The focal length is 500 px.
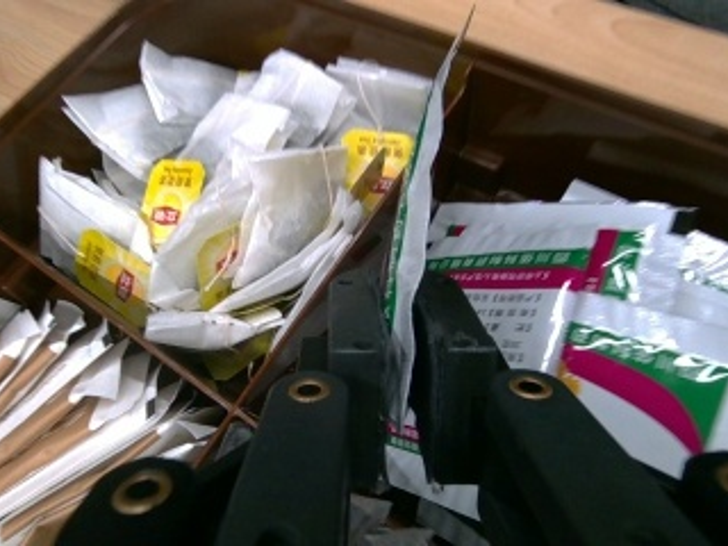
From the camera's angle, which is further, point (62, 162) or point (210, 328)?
point (62, 162)

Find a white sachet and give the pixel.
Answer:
[417, 214]

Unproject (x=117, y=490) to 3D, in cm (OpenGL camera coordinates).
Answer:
(-2.8, -2.4, -5.4)

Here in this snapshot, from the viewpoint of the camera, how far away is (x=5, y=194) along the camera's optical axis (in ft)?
0.55

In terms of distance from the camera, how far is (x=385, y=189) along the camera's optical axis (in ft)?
0.50

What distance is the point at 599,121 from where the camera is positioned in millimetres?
144

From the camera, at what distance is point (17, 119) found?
0.16 m

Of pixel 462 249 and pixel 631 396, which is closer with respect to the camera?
pixel 631 396

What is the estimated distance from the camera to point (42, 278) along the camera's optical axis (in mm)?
180

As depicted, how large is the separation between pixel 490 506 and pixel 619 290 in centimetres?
8.1

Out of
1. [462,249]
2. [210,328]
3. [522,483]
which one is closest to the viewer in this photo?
[522,483]

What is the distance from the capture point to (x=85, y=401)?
5.59 inches

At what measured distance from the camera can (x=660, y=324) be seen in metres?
0.12

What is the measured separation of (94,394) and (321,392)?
101mm

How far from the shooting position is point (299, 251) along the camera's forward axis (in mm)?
150

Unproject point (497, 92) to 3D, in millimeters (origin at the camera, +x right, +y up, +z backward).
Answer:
(42, 57, -156)

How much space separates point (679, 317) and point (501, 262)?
0.05 m

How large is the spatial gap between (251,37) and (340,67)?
4.4 centimetres
